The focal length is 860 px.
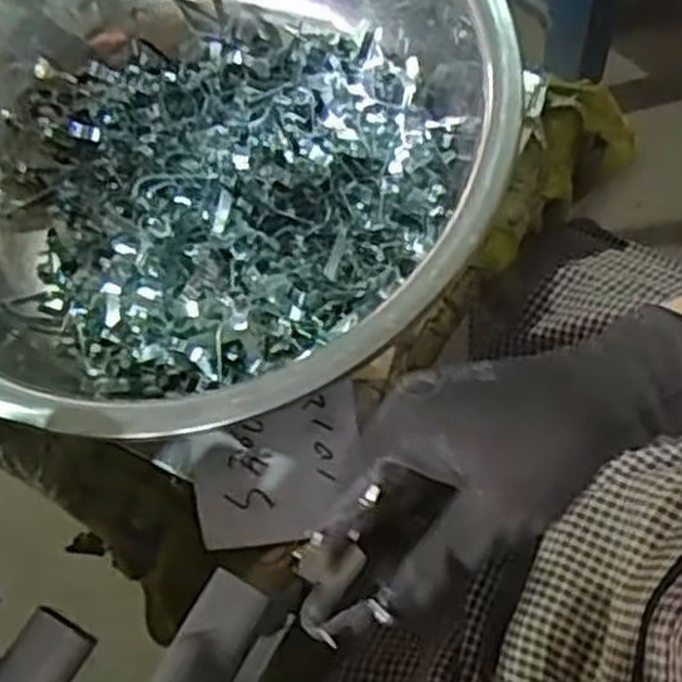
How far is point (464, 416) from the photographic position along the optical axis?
0.30m

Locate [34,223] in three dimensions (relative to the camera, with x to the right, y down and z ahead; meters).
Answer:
(-0.199, -0.074, 0.611)

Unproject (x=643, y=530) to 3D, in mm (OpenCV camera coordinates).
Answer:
(168, 106, 450)

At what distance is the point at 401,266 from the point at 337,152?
86 mm

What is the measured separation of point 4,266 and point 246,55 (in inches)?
8.29

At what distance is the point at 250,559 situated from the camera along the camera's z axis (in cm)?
51.1

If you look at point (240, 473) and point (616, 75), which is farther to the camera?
point (616, 75)

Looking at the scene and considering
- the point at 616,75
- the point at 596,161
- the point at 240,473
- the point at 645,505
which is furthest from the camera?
the point at 616,75

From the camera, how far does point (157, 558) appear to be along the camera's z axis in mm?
519

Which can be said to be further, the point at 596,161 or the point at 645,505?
the point at 596,161

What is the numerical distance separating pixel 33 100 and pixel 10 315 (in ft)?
0.52

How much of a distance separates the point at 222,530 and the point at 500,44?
1.044 ft

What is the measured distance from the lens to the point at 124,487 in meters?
0.54

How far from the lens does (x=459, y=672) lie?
50.0 centimetres

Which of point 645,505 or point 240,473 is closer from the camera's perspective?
point 645,505

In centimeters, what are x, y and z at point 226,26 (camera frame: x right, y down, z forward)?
(-7.5, -21.6, 63.6)

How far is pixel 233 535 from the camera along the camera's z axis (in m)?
0.51

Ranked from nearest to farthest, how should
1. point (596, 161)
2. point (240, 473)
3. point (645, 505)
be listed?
point (645, 505)
point (240, 473)
point (596, 161)

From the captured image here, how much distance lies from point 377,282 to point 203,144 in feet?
0.49

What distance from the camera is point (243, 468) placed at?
20.68 inches

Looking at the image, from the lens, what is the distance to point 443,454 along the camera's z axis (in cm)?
30.5

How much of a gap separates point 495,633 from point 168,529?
205 mm

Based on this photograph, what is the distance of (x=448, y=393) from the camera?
0.31 m
